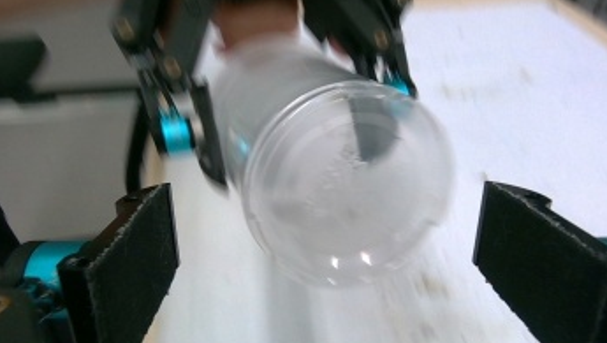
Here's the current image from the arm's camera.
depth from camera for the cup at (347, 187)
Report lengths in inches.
Estimated at 4.6 inches.
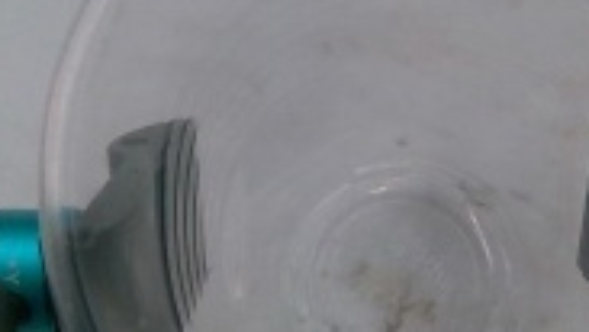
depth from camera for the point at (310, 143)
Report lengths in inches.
Estimated at 6.4 inches.
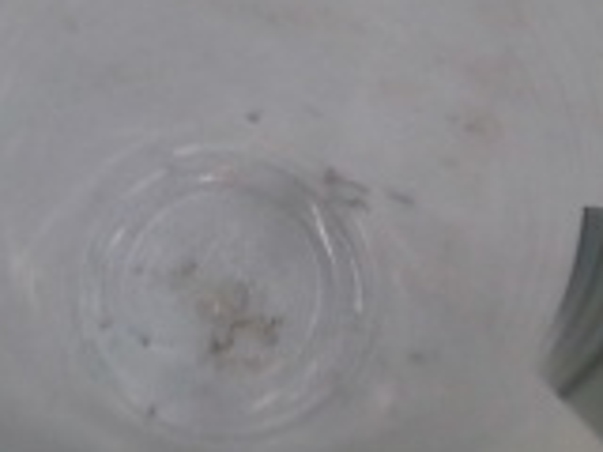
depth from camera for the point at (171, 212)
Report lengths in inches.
Estimated at 5.6 inches.
